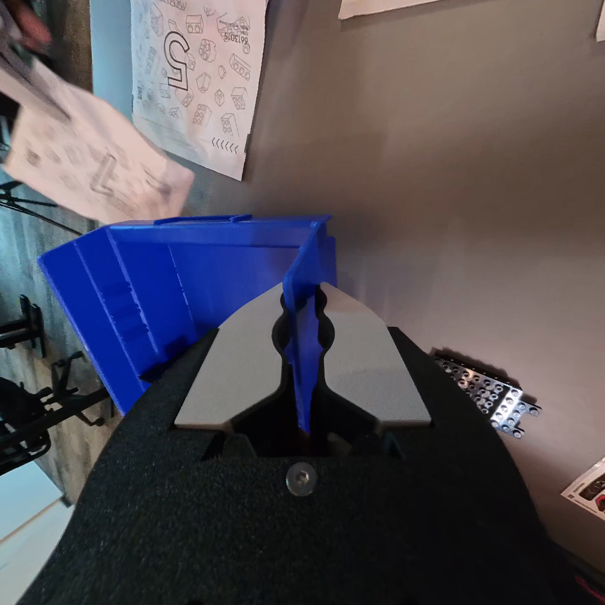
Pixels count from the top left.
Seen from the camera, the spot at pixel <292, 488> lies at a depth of 2in.
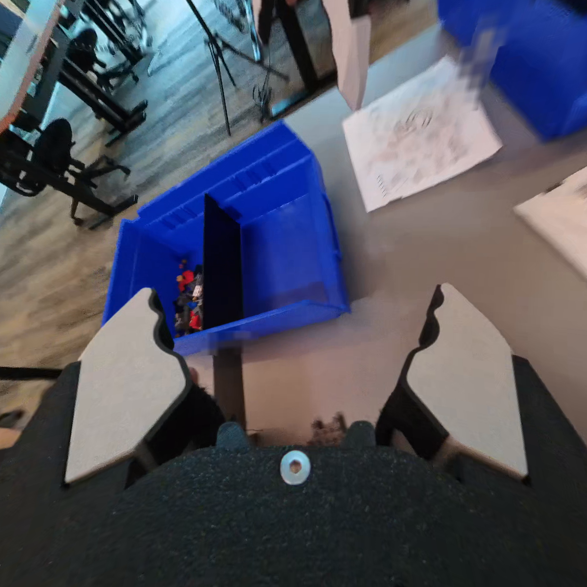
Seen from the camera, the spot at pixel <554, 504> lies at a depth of 2in.
